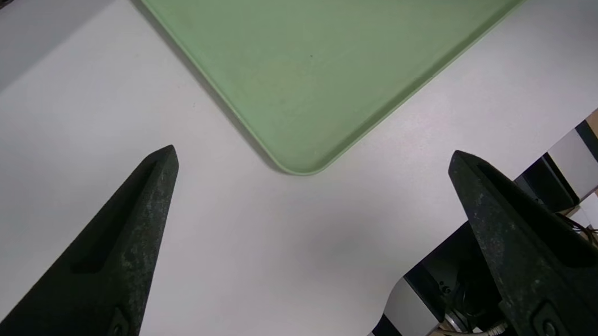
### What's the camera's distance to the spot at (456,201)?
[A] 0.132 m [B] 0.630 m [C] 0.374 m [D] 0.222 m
C

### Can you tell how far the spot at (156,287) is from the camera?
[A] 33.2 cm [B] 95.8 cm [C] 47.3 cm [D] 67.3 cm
A

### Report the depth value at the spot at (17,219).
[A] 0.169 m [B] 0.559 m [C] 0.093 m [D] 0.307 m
D

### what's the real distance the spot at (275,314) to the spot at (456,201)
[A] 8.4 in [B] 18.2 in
A

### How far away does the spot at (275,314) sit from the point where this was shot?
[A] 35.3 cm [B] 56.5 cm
A

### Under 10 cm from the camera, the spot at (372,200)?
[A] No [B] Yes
A

